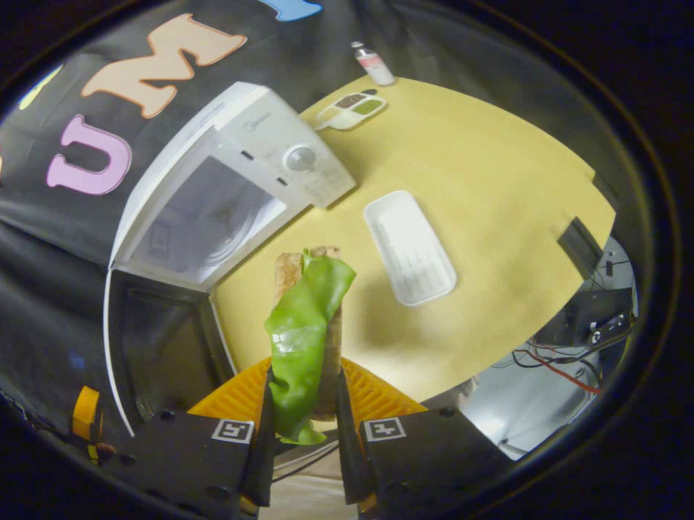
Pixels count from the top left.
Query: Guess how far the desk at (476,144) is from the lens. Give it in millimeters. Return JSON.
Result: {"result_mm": 310}
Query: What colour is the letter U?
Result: Pinkish purple
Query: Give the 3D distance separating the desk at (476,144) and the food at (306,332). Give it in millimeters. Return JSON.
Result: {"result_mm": 425}
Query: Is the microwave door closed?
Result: No, it's open
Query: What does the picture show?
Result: A gripper holds bread topped with a green leaf near a table with an open microwave, a white tray and a divided dish.
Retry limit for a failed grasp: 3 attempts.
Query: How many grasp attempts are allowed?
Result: 3 attempts
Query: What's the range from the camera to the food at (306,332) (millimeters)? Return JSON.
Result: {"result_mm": 106}
